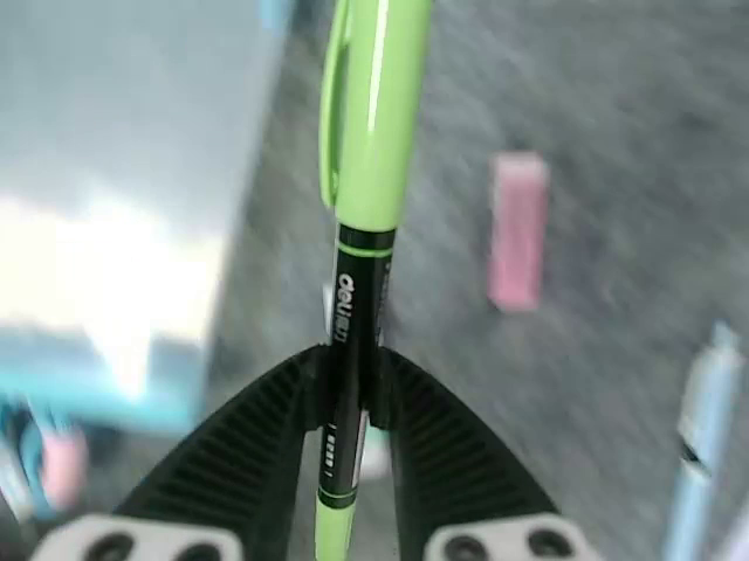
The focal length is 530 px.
From one end to the other, the pink block is roughly 65 mm.
The span of the pink block from edge to edge is 22 mm.
The straight-line distance between the green pen near (369, 127) and the pink block near (517, 230) is 127 mm.
